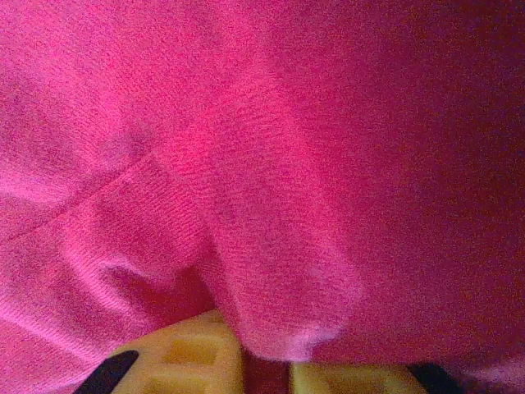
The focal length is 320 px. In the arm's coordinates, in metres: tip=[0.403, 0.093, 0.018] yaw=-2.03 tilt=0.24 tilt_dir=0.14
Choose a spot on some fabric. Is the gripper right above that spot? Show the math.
Fabric: pixel (301, 167)
Going straight down, the gripper lands at: (267, 315)
Offset right in the picture ≈ 0.009 m
Offset up in the picture ≈ 0.047 m
Picture right, in the arm's axes = (cos(yaw), sin(yaw)) = (cos(-2.03), sin(-2.03)) = (-0.443, -0.896)
Picture up, in the arm's axes = (-sin(yaw), cos(yaw)) = (0.896, -0.443)
Move = offset right × picture right + offset up × picture up = 0.009 × (-0.443, -0.896) + 0.047 × (0.896, -0.443) = (0.038, -0.029) m
Goal = tip + move = (0.403, 0.093) + (0.038, -0.029) = (0.441, 0.064) m
Length of the move = √(0.038² + (-0.029)²) = 0.048 m
Lined up (within 0.02 m)? 0.048 ≥ 0.02, so no
